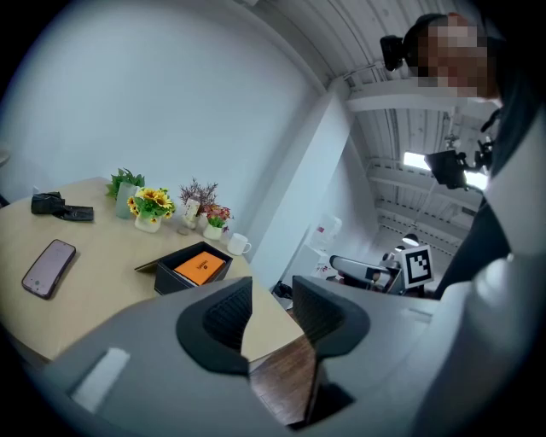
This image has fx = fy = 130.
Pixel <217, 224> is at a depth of 666 mm.
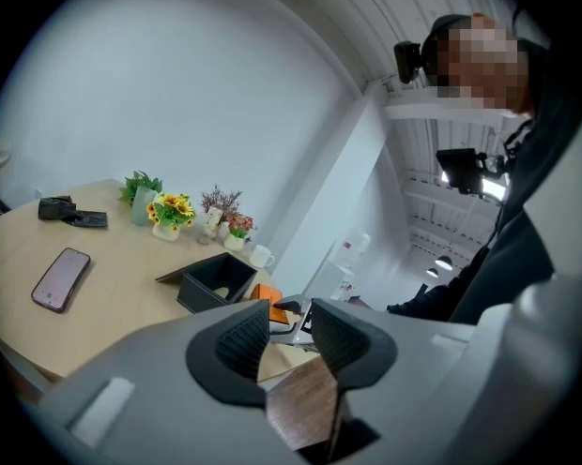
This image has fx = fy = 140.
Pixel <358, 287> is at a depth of 3168 mm.
